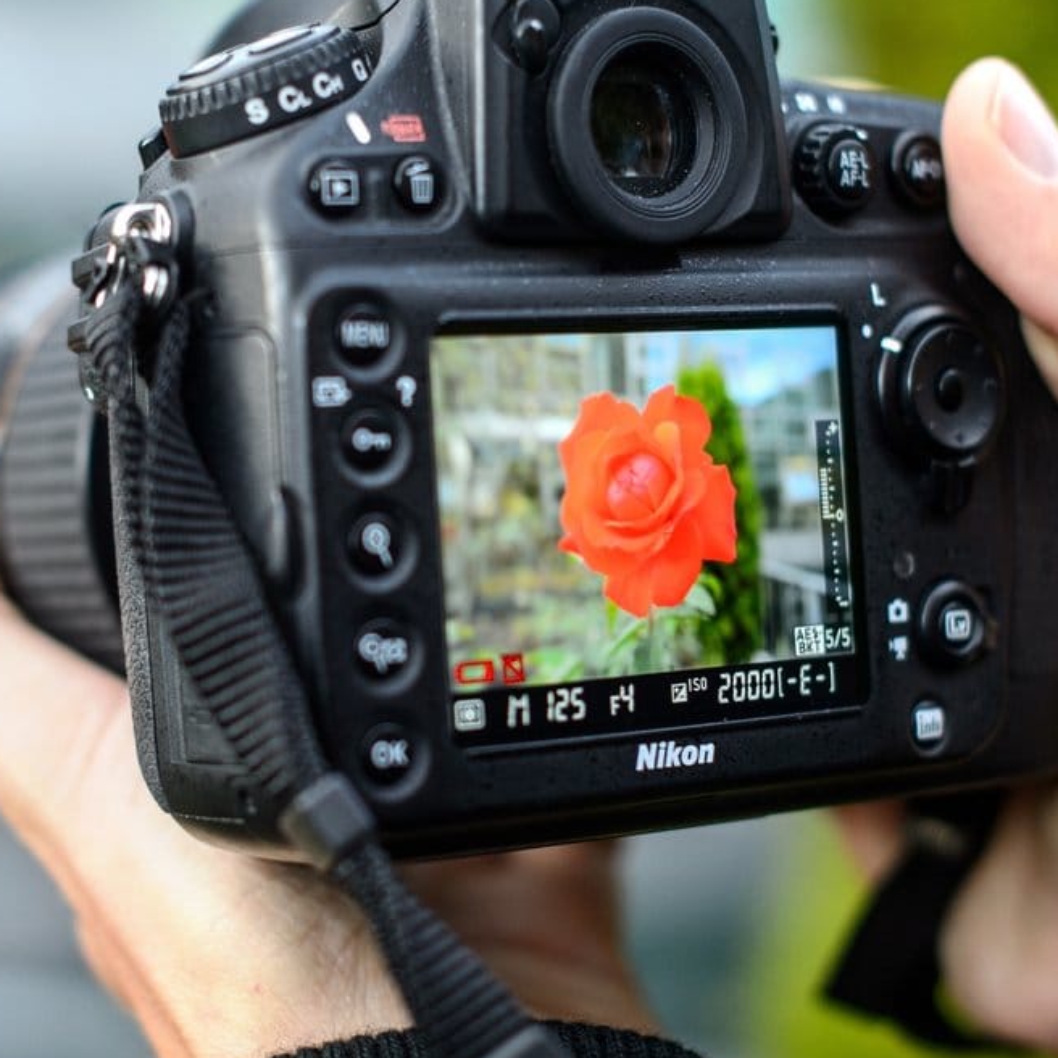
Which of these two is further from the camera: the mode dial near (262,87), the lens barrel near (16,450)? the lens barrel
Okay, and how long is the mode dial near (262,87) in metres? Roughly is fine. roughly 0.03 m
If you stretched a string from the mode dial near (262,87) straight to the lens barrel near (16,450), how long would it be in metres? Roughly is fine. roughly 0.12 m
